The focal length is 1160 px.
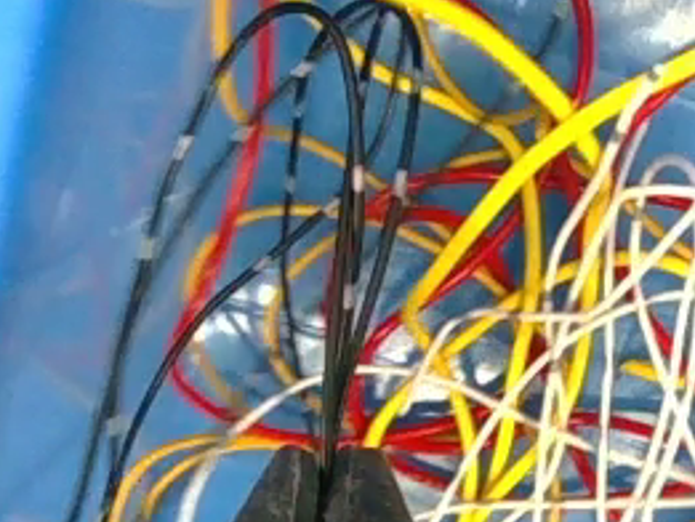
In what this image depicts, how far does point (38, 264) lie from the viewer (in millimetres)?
144

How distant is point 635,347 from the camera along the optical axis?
0.215 meters

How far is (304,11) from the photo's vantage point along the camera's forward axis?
20.1 cm

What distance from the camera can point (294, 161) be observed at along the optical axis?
22.1cm

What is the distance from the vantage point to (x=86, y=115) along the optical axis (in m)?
0.143

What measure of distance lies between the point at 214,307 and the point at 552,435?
2.74 inches

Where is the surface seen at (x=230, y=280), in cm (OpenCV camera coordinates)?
(-2.3, 0.4, 23.0)

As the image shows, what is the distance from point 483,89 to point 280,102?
38 mm

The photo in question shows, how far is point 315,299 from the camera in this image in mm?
230

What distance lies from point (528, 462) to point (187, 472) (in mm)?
72

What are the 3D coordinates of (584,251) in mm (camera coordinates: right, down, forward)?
(42, -1, 203)

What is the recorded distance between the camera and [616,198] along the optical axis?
0.200m

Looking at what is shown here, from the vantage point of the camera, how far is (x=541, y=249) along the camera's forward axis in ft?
0.694

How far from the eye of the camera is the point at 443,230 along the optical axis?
8.74 inches

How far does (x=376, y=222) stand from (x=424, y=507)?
59 millimetres

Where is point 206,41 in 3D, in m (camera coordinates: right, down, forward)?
(-0.021, -0.033, 0.178)
